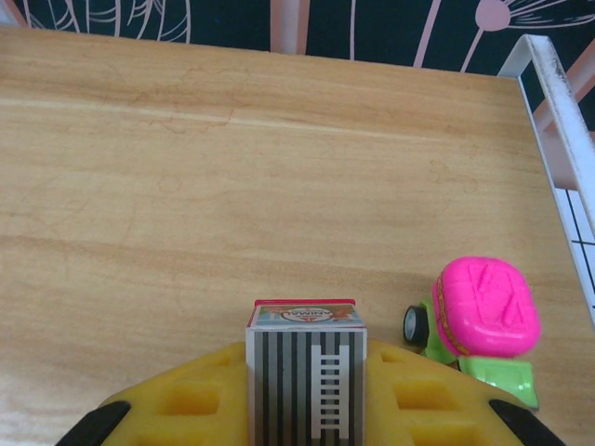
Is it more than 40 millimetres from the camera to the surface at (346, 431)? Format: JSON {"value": true}
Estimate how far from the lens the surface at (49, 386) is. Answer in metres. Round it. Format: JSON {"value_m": 0.12}
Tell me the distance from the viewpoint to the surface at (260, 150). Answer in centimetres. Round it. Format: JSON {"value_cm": 17}
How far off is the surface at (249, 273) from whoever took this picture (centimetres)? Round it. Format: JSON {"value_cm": 14}
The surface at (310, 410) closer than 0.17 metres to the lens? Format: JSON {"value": true}
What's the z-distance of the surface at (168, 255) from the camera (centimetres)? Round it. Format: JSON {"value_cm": 14}
